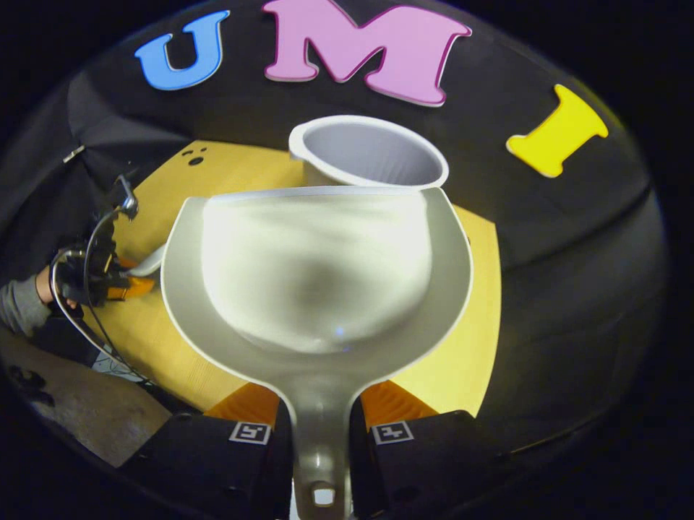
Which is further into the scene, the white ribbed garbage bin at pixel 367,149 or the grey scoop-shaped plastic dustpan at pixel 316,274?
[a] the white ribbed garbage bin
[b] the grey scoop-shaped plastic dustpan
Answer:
a
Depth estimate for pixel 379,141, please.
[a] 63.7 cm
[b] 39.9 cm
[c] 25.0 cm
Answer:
b
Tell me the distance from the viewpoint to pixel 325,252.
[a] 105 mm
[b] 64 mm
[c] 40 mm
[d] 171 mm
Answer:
d
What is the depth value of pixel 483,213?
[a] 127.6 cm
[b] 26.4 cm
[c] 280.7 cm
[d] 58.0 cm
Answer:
d
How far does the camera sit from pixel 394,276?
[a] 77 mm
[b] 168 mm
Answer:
b
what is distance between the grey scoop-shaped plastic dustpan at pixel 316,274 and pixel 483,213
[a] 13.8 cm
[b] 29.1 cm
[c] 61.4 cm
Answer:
c
